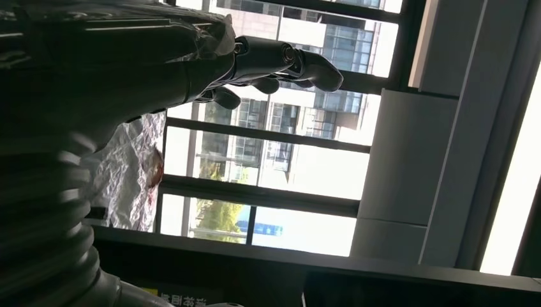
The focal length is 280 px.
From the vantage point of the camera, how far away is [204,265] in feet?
1.01

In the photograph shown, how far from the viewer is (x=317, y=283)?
0.31 meters

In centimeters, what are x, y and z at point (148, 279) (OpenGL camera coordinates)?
(-14.0, -13.9, -30.7)

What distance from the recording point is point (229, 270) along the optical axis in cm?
30.9

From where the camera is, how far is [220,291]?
0.31 metres

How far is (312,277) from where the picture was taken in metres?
0.31

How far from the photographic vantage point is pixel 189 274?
1.009ft

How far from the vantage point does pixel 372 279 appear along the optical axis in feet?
1.00

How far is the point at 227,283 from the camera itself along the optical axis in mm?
309

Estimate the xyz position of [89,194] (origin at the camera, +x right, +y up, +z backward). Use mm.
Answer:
(-256, -54, -382)

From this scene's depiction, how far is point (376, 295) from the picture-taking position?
12.13 inches
